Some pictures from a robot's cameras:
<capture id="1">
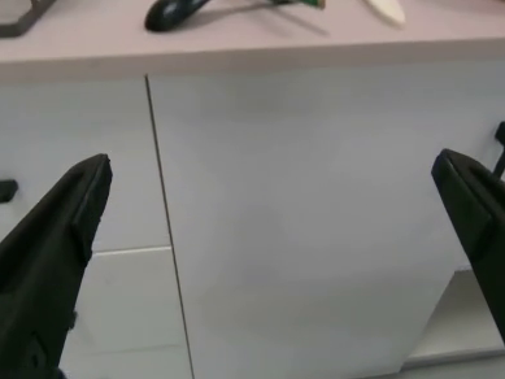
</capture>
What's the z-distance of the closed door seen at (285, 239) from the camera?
499mm

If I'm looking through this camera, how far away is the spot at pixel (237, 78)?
348mm

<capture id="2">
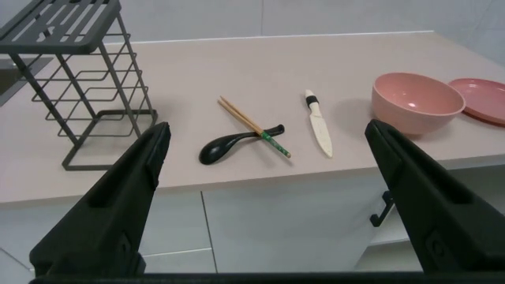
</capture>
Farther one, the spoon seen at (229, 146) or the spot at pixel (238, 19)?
the spot at pixel (238, 19)

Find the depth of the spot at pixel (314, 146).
446mm

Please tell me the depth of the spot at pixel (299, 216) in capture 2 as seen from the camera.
503mm

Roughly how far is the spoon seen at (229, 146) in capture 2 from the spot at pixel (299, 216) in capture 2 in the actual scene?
208mm

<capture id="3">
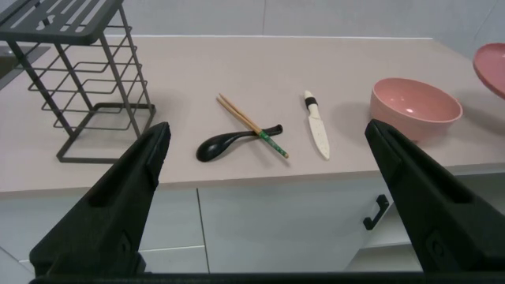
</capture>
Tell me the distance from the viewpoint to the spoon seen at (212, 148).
406mm

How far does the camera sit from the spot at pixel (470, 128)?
517mm

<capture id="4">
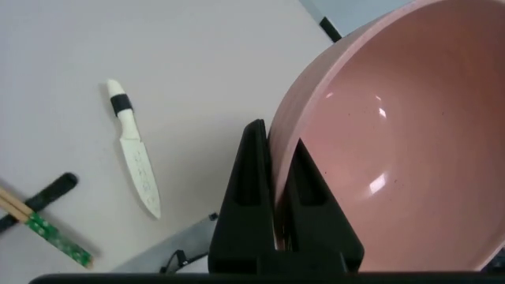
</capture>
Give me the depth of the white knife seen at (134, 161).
325mm

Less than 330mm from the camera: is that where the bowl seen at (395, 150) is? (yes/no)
yes

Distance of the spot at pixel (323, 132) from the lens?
150mm

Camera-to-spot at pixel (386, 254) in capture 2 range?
933mm

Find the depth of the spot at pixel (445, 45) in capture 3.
892mm

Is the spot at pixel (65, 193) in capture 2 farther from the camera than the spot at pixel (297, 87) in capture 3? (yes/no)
no

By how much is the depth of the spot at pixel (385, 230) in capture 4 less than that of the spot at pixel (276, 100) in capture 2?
398mm

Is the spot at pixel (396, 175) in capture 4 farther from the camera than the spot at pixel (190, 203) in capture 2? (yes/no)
no

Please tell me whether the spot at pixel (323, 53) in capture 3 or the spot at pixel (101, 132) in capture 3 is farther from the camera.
the spot at pixel (323, 53) in capture 3

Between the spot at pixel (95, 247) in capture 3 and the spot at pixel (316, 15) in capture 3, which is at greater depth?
the spot at pixel (316, 15) in capture 3

